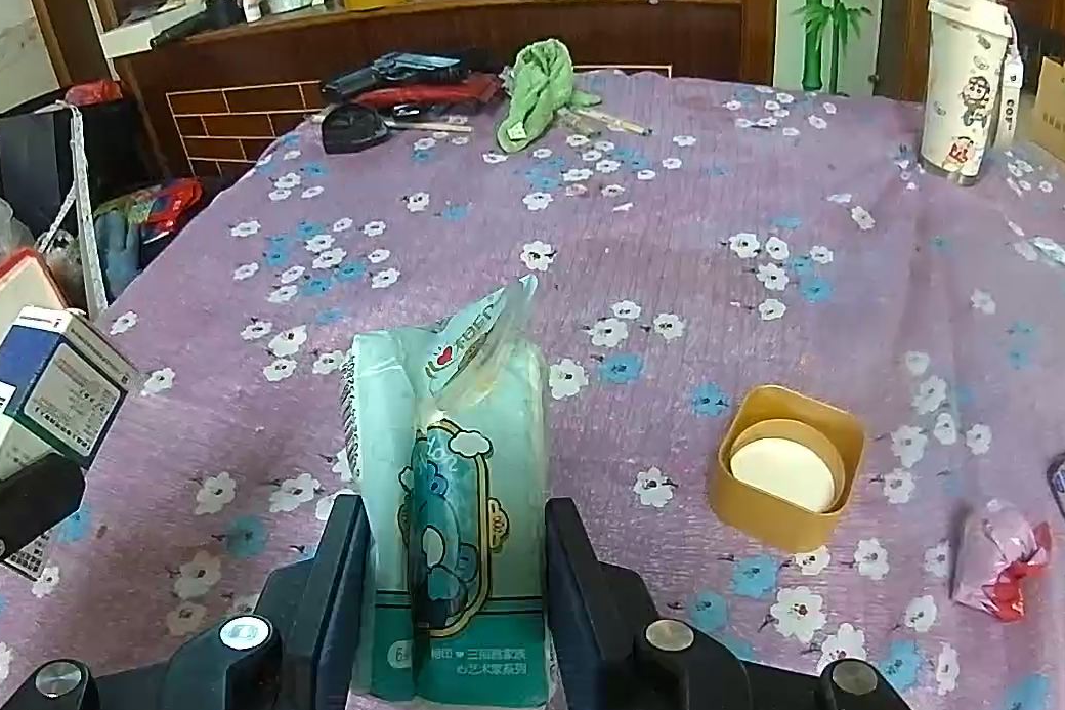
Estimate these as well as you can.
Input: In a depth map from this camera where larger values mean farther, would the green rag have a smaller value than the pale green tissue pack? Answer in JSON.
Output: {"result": "no"}
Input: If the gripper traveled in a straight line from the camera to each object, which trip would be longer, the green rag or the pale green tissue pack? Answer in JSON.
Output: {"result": "the green rag"}
